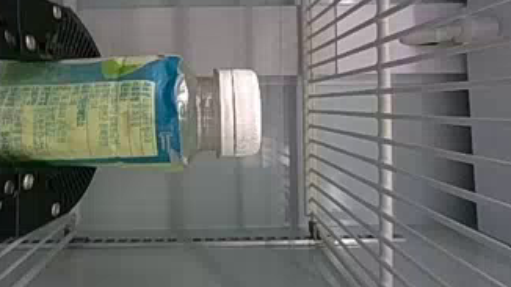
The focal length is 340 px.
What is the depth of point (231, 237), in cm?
38.7
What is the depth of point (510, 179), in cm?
35.1
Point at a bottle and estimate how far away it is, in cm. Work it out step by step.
Location: (118, 112)
Edges: (92, 60), (92, 165)
Apparent size = 165 - 60 = 105 px
Actual size ~ 4.4 cm
Depth = focal length * actual size / apparent size = 340 * 4.4 / 105 = 14.2 cm
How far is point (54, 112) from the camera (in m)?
0.13
